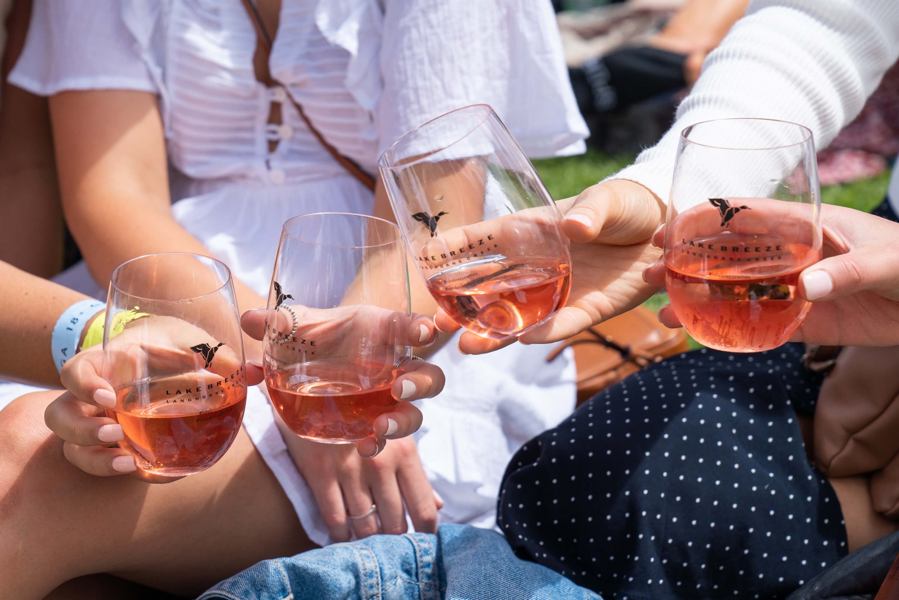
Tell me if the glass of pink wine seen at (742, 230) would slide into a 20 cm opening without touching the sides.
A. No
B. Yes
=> B
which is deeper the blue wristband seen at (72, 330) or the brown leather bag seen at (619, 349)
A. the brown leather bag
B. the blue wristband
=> A
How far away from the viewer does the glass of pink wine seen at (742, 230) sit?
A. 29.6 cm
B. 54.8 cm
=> B
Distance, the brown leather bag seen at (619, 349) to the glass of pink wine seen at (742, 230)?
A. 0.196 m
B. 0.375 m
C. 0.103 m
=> B
